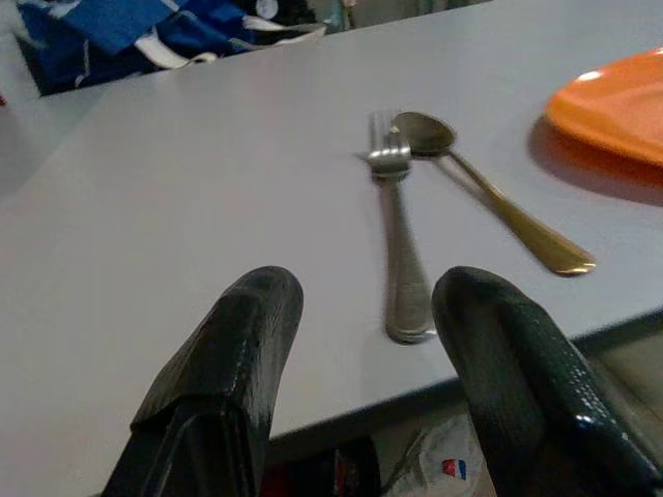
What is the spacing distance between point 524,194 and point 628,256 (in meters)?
0.062

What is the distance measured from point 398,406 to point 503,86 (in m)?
0.326

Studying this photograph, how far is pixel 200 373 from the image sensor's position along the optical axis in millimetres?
63

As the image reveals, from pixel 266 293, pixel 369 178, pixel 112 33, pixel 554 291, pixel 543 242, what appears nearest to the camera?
pixel 266 293

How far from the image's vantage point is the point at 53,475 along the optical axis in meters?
0.128

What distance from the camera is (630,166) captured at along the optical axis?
228 mm

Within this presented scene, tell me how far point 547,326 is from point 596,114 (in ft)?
0.868

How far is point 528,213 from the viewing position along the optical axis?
207mm

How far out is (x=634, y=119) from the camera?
266mm

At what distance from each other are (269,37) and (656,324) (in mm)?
854

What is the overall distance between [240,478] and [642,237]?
19.4 centimetres

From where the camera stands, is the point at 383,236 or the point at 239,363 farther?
the point at 383,236

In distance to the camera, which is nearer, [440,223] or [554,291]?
[554,291]

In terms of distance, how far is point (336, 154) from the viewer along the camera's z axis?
289 millimetres

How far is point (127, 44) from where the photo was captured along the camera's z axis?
2.359 ft

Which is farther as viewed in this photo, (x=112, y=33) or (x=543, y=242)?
(x=112, y=33)

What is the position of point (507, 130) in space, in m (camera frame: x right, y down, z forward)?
(0.120, -0.079, 0.285)

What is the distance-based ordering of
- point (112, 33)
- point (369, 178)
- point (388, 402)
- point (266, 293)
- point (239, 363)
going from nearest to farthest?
point (239, 363) < point (266, 293) < point (388, 402) < point (369, 178) < point (112, 33)

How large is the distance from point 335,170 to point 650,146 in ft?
0.588

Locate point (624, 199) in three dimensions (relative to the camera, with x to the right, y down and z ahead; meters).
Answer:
(0.145, -0.023, 0.205)

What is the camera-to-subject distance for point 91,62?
2.385 feet

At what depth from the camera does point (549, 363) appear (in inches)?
2.44

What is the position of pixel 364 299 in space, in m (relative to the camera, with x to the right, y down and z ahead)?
(0.013, 0.023, 0.173)
